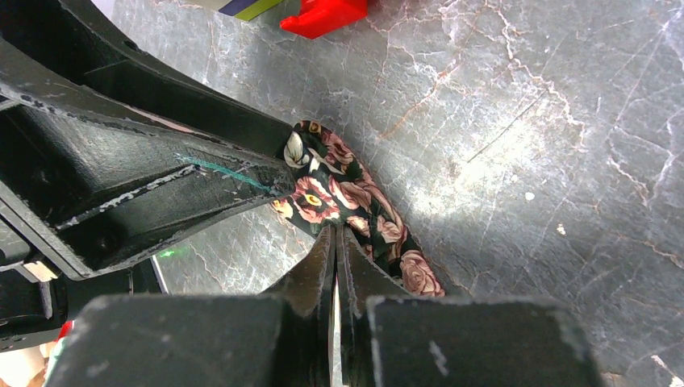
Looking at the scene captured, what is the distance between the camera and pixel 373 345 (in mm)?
32

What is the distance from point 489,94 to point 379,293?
81 millimetres

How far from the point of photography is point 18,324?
0.856 ft

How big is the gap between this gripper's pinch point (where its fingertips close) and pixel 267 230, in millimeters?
73

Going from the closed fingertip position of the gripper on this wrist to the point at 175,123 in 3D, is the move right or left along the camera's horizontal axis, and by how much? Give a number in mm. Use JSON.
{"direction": "left", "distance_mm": 56}

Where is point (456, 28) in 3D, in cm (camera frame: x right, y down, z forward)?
(4.2, -6.0, 12.4)

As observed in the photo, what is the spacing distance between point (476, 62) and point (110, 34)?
144mm

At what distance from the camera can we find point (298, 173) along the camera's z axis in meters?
0.145

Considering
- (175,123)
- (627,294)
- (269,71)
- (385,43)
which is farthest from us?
(269,71)

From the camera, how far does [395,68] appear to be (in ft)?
0.467

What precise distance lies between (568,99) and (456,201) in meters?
0.047

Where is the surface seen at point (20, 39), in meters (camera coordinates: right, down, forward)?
(-0.116, -0.056, 0.126)

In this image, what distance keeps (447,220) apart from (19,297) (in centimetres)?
32.4

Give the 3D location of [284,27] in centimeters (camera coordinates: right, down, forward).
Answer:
(-2.3, -7.0, 14.4)

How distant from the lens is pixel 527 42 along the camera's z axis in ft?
0.360

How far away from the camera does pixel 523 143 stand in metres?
0.113

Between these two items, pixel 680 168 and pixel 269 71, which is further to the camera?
pixel 269 71

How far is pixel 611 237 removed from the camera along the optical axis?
99 millimetres

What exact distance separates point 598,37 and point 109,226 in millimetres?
172

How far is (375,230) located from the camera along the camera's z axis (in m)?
0.137

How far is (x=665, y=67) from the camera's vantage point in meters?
0.089

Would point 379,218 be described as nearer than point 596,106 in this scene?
No

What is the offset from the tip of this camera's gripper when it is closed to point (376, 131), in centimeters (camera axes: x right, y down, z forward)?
(1.7, -4.4, 0.2)

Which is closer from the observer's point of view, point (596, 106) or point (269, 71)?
point (596, 106)

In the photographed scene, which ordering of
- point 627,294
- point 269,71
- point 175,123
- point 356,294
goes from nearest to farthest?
point 356,294, point 627,294, point 175,123, point 269,71

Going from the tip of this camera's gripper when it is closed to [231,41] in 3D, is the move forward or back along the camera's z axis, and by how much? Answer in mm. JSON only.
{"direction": "forward", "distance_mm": 70}

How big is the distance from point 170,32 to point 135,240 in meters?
0.214
